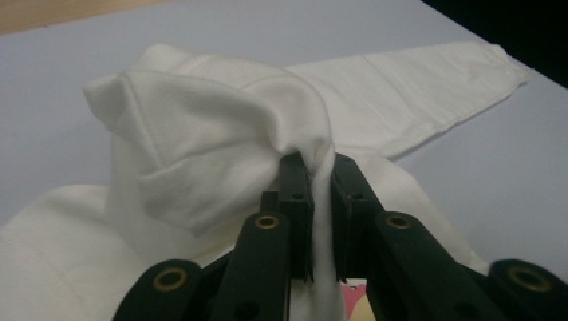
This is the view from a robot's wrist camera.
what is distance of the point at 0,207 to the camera 147 millimeters
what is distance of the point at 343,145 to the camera 212 millimeters
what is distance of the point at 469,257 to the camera 174 millimeters
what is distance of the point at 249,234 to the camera 67 millimeters
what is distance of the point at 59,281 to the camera 128 millimeters
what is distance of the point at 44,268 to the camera 130 millimeters
